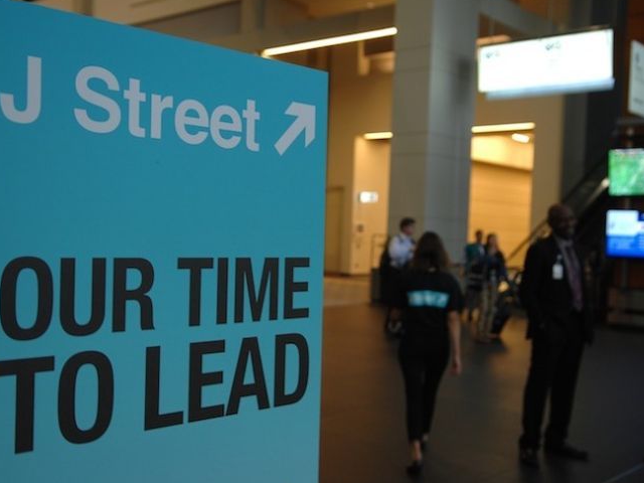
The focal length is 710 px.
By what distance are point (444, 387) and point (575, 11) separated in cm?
1452

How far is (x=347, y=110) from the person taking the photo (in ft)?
71.0

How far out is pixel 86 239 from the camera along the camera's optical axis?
45.7 inches

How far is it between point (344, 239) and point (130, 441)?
68.0 feet

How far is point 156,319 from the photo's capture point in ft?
4.07

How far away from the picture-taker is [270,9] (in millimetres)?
17851

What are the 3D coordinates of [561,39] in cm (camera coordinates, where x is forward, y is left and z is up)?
(1114, -374, 315)

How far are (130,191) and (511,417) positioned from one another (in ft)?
17.6

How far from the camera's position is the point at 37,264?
43.6 inches

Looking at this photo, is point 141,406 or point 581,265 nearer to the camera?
point 141,406

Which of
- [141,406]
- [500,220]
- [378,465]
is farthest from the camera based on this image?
[500,220]

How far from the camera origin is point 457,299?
15.2ft

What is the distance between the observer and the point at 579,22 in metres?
18.3

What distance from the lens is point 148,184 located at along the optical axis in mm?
1238

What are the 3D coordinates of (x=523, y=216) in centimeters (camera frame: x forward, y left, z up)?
(2546, -720, 88)

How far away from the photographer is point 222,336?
1.33 m

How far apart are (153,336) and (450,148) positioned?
1282 cm

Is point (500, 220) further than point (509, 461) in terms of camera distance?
Yes

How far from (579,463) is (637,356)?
5.18 metres

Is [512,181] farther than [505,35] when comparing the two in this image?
Yes

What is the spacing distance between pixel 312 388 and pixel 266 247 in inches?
13.2

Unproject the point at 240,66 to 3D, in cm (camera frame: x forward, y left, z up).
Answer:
(135, 16, 33)

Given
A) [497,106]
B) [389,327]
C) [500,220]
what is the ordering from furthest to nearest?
[500,220] → [497,106] → [389,327]
